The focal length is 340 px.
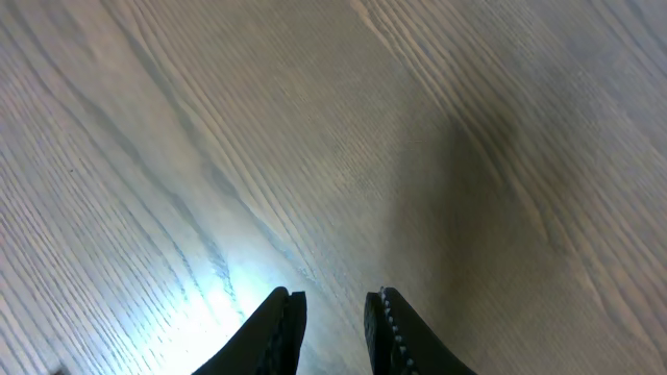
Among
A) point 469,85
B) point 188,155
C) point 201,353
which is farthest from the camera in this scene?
point 469,85

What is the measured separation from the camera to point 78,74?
0.997 ft

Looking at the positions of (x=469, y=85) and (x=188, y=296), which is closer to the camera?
(x=188, y=296)

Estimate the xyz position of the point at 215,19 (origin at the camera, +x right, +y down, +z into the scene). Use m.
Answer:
(-0.114, -0.159, 0.317)

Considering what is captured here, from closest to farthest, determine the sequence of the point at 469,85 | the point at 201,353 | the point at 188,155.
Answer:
the point at 201,353 < the point at 188,155 < the point at 469,85

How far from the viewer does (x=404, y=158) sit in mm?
303

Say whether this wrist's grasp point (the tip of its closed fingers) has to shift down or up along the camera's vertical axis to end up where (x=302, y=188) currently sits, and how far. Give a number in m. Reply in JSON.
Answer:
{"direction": "up", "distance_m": 0.034}

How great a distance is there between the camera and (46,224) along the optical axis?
0.928ft

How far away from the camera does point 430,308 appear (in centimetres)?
28.3

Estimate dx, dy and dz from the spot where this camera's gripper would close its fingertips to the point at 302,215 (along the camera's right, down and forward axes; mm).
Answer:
(-27, -10, 196)

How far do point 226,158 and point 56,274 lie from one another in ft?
0.550

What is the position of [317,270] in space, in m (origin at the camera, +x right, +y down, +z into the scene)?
(-0.015, 0.069, 0.285)

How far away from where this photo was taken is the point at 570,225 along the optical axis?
0.299 meters

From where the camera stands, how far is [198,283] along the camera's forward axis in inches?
11.02

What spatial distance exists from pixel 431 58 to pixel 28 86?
368 mm

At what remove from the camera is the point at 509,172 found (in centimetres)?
30.4

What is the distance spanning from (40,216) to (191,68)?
18.0 cm

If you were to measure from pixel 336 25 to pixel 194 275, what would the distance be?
0.259m

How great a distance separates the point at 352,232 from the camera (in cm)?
29.1

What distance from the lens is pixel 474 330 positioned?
282 mm

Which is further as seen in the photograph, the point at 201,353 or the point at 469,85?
the point at 469,85

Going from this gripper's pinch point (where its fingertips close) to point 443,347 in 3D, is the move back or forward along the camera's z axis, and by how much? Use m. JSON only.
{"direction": "back", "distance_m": 0.030}

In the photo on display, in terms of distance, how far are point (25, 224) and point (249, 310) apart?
8.00 inches

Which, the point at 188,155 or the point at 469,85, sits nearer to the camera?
the point at 188,155

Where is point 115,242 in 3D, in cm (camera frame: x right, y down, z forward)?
(-18.6, 4.6, 28.2)

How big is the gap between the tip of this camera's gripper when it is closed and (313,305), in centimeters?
19.7

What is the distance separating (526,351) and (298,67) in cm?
31.7
